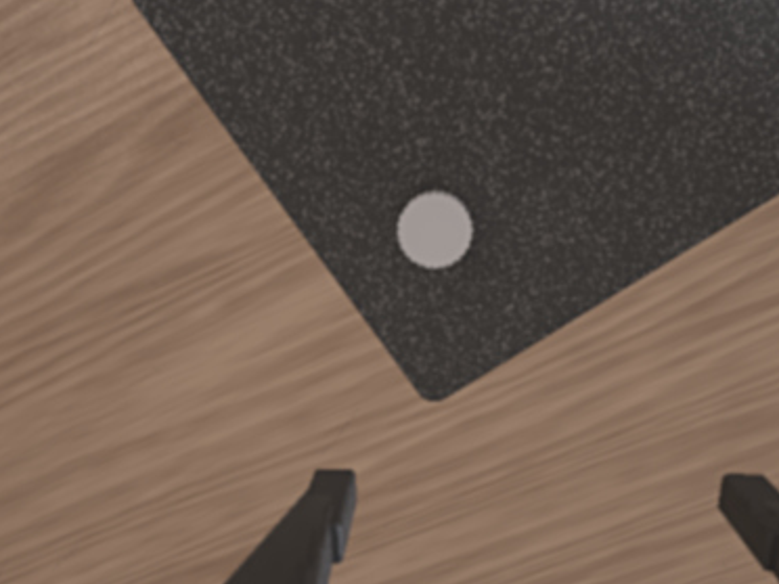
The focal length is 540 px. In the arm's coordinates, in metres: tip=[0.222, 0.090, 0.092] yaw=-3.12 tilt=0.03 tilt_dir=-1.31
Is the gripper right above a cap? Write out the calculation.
Cap: pixel (434, 229)
Spot straight below the gripper: (485, 303)
Error right in the picture ≈ -0.021 m
Error up in the picture ≈ 0.034 m
Picture right, in the arm's axes = (cos(yaw), sin(yaw)) = (cos(-3.12), sin(-3.12)) = (-1.000, -0.022)
Picture up, in the arm's axes = (-sin(yaw), cos(yaw)) = (0.022, -1.000)
Move = error right · picture right + error up · picture up = -0.021 · (-1.000, -0.022) + 0.034 · (0.022, -1.000) = (0.022, -0.034) m
New position = tip + move = (0.222, 0.090) + (0.022, -0.034) = (0.244, 0.056) m
Distance to move = √(0.022² + (-0.034)²) = 0.040 m
Lined up (within 0.02 m)? 0.040 ≥ 0.02, so no
